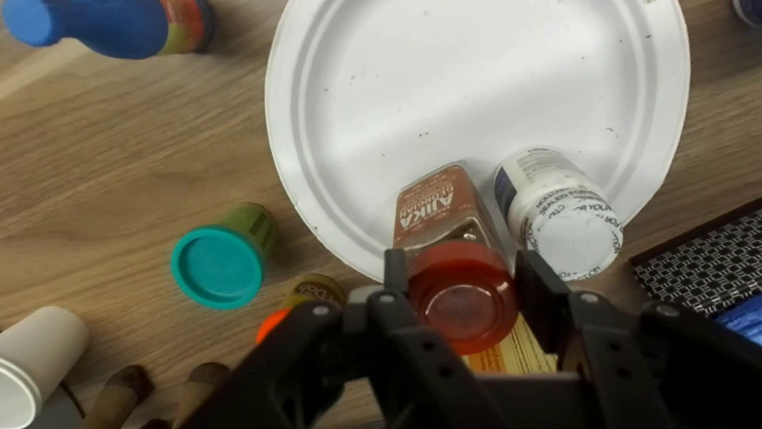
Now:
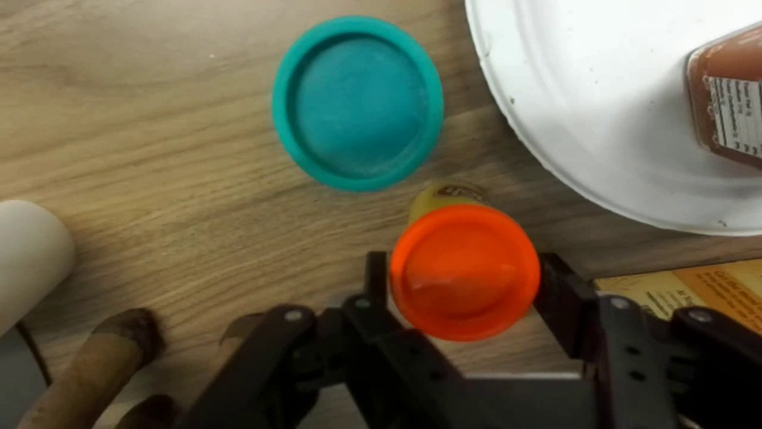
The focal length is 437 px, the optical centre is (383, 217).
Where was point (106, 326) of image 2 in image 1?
[113, 380]
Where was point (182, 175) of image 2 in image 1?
[147, 284]
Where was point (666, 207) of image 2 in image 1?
hidden
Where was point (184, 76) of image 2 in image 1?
[138, 230]
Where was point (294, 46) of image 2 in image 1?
[178, 244]
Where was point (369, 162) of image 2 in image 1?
[233, 291]
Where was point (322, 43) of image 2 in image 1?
[193, 240]
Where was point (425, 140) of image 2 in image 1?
[257, 281]
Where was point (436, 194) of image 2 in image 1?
[293, 290]
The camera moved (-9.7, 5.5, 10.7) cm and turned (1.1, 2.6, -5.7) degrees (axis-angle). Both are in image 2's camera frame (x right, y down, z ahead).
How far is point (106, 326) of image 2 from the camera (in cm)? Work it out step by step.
In image 1: (113, 380)
Lens distortion: small
With the camera's turn undone = (113, 380) rotated by (-1.1, -2.6, 5.7) degrees = (67, 365)
Disparity in x = 67 - 106 = -39 px
Pixels from centre = 67 - 383 = -316 px
Depth = (focal length · move right - pixels from centre · move ahead) / disparity = (437 · (-9.7) - (-316) · 10.7) / (-39) = (-4238.9 - (-3381.2)) / (-39) = -857.7 / (-39) = 22.0 cm
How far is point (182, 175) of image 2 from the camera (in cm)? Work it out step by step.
In image 1: (147, 284)
Lens distortion: small
With the camera's turn undone = (147, 284) rotated by (-1.1, -2.6, 5.7) degrees = (114, 269)
Disparity in y = 269 - 175 = 94 px
Pixels from centre = 269 - 217 = 52 px
Depth = (focal length · move down - pixels from centre · move ahead) / disparity = (437 · 5.5 - 52 · 10.7) / 94 = (2403.5 - 556.4) / 94 = 1847.1 / 94 = 19.6 cm
